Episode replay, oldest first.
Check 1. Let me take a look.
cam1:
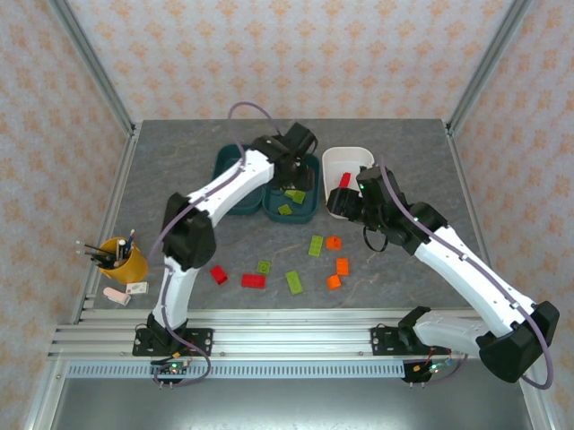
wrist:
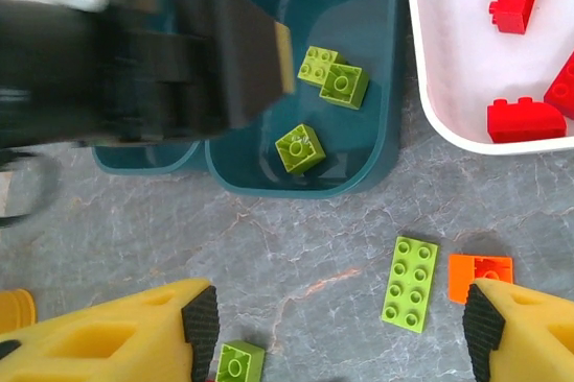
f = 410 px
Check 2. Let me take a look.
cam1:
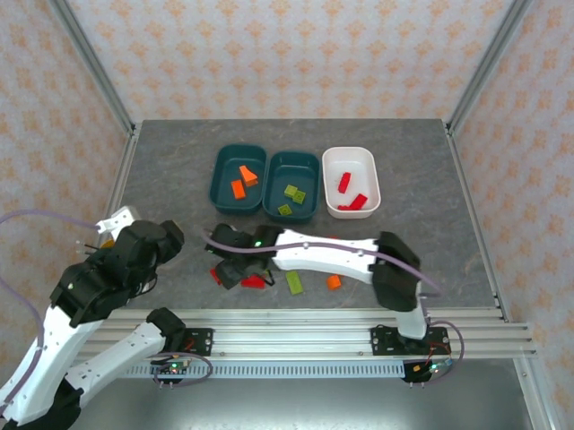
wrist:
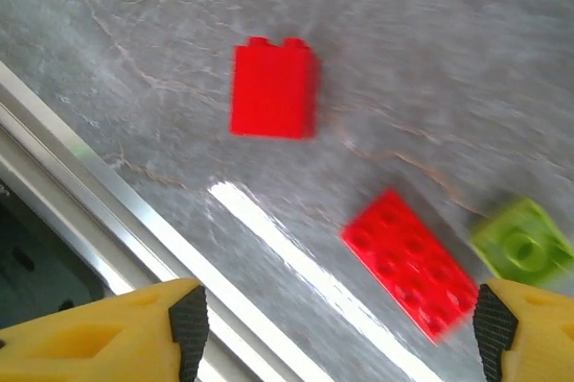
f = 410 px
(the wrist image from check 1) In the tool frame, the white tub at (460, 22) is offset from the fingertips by ninety-nine millimetres to the right, sixteen millimetres up and two hundred seventy-six millimetres forward.
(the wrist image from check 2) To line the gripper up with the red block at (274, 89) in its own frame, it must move nineteen millimetres up.
